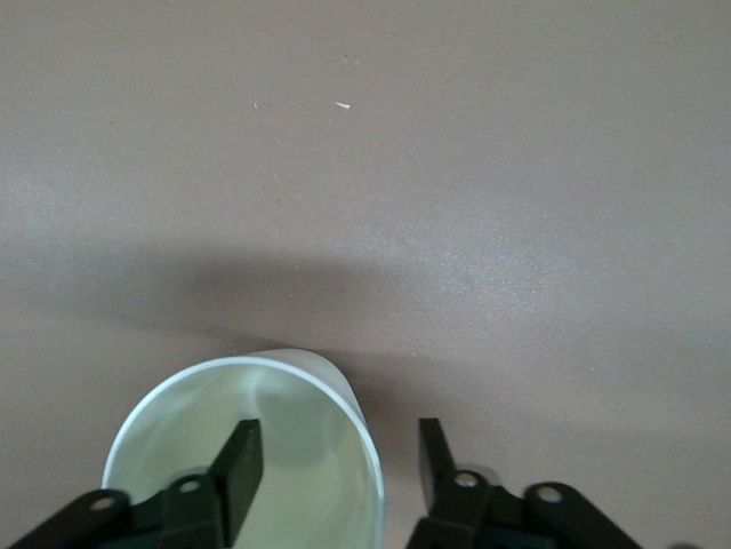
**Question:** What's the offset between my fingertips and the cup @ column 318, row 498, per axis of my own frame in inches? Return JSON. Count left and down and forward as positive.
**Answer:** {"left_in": 0.4, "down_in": 1.2, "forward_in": 0.4}

